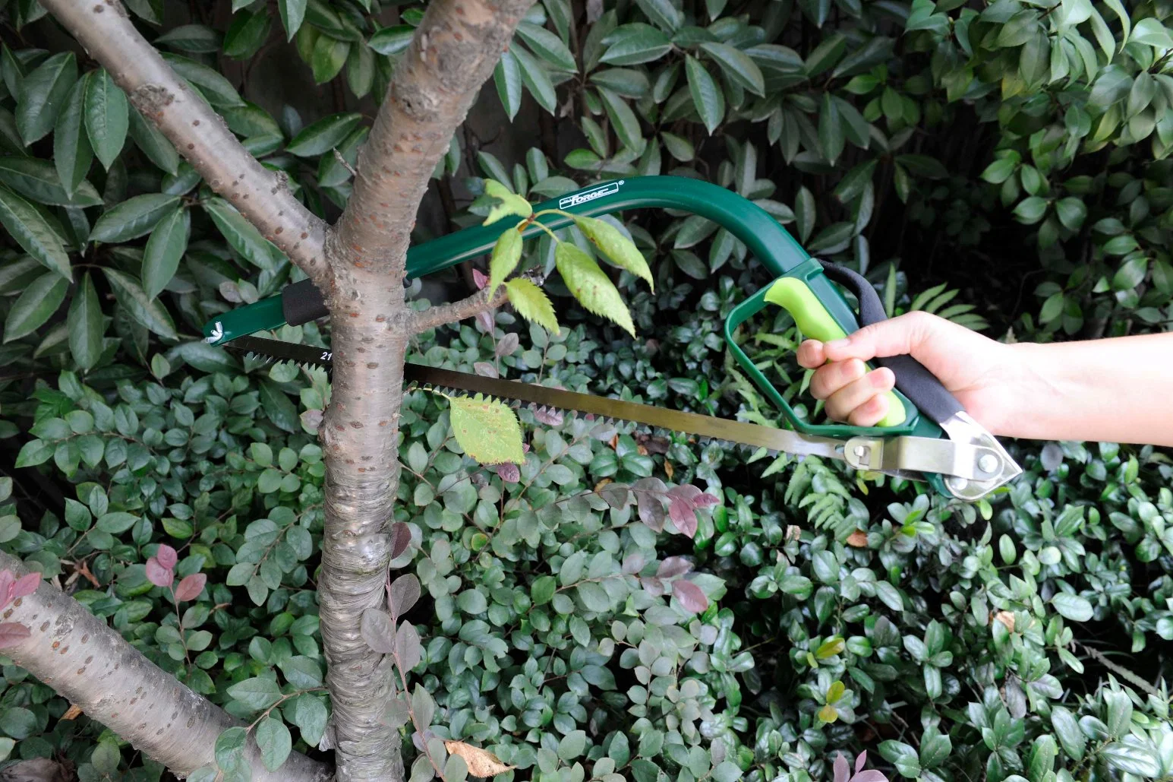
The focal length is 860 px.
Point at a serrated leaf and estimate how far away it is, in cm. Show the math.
Location: (73, 139)
Opposite edges: (69, 193), (79, 79)
Apparent span = √((79 − 69)² + (193 − 79)²) = 114 px
Real span ≈ 9.1 cm
Distance = focal length × real span / apparent span = 860 × 9.1 / 114 = 68.6 cm
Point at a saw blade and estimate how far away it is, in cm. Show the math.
Location: (567, 403)
Opposite edges: (229, 342), (839, 450)
Apparent span = √((839 − 229)² + (450 − 342)²) = 619 px
Real span ≈ 51.4 cm
Distance = focal length × real span / apparent span = 860 × 51.4 / 619 = 71.4 cm
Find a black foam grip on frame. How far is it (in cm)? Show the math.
Location: (897, 364)
Opposite edges: (824, 261), (946, 418)
Apparent span = √((946 − 824)² + (418 − 261)²) = 199 px
Real span ≈ 15.2 cm
Distance = focal length × real span / apparent span = 860 × 15.2 / 199 = 65.7 cm
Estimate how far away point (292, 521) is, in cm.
68.9
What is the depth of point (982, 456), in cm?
62.5
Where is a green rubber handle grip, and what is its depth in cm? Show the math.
Location: (821, 327)
Opposite edges: (778, 280), (903, 422)
Apparent span = √((903 − 778)² + (422 − 280)²) = 189 px
Real span ≈ 14.4 cm
Distance = focal length × real span / apparent span = 860 × 14.4 / 189 = 65.5 cm
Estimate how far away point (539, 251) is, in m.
0.89
